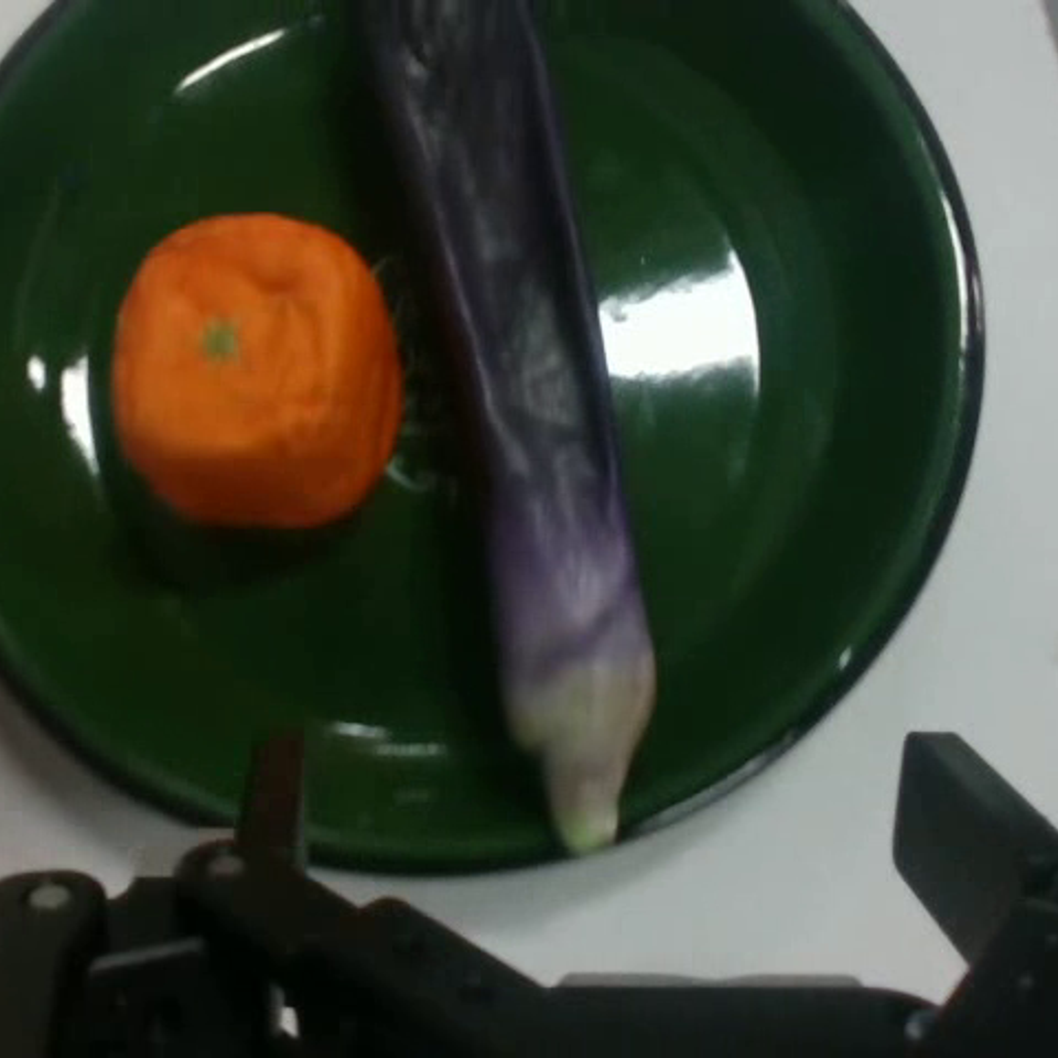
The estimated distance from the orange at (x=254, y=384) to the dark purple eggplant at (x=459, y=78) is 3.3 in.
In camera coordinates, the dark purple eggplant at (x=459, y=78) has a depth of 11.4 in.
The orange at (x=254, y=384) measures 2.5 in across.
